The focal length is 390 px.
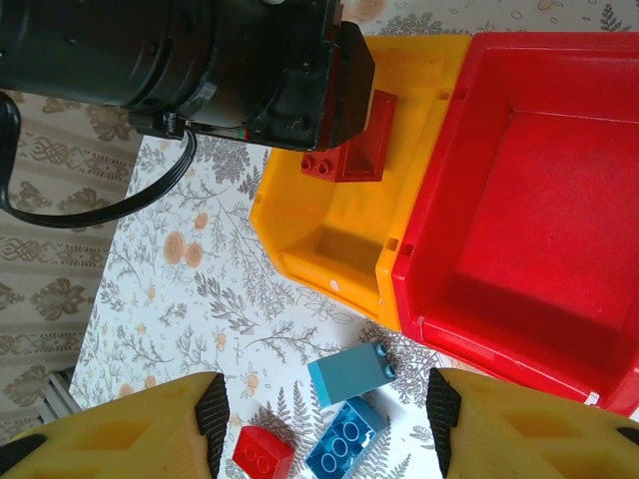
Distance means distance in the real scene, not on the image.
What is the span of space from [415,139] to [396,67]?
64 millimetres

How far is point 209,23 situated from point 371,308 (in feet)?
0.65

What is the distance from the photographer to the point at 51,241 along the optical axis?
0.55 meters

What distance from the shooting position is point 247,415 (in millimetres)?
368

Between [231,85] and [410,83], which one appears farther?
[410,83]

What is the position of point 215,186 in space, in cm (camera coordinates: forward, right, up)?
(43.9, -12.1, 6.0)

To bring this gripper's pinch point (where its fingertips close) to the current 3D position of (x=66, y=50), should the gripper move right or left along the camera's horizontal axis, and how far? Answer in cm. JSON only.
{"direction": "left", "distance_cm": 6.7}

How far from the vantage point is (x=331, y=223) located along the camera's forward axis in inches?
13.28

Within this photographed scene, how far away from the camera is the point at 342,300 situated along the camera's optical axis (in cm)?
28.8

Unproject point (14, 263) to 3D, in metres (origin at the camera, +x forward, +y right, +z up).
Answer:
(0.527, -0.422, -0.034)

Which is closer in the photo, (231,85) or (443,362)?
(231,85)

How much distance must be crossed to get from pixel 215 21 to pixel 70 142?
51.7 cm

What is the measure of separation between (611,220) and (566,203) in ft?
0.08

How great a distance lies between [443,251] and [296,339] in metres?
0.17

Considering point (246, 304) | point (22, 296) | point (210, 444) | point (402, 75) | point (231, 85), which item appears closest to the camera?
point (210, 444)

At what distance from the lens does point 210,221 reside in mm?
435

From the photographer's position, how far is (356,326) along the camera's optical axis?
0.31 metres

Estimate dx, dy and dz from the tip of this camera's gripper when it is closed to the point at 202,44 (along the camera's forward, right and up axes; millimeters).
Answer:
(34, -41, 100)

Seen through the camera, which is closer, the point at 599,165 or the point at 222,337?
the point at 599,165

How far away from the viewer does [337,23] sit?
16.0 centimetres

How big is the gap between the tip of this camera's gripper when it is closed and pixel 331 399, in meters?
0.19

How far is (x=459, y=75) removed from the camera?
211mm

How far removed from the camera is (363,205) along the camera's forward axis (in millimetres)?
322

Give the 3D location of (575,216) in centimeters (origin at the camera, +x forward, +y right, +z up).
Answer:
(23.6, 15.5, 1.4)

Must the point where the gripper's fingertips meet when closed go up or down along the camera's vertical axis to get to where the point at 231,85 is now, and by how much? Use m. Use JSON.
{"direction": "up", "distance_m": 0.094}

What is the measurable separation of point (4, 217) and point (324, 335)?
465 millimetres

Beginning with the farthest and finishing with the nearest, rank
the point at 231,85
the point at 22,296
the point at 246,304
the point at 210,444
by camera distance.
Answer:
1. the point at 22,296
2. the point at 246,304
3. the point at 231,85
4. the point at 210,444
